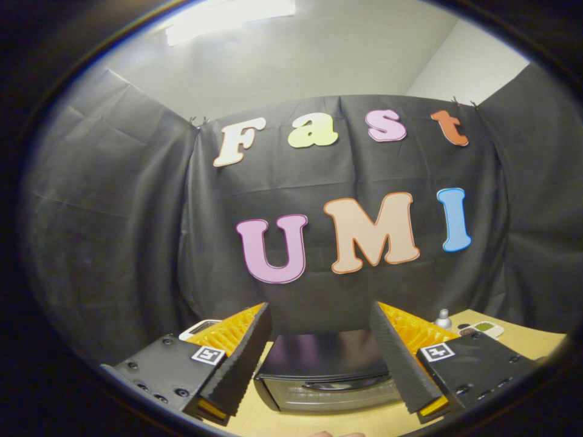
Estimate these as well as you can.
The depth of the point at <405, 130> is 69.9 cm.
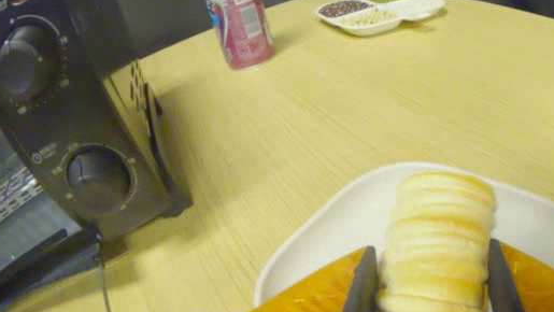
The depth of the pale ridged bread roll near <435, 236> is 13.1 cm.
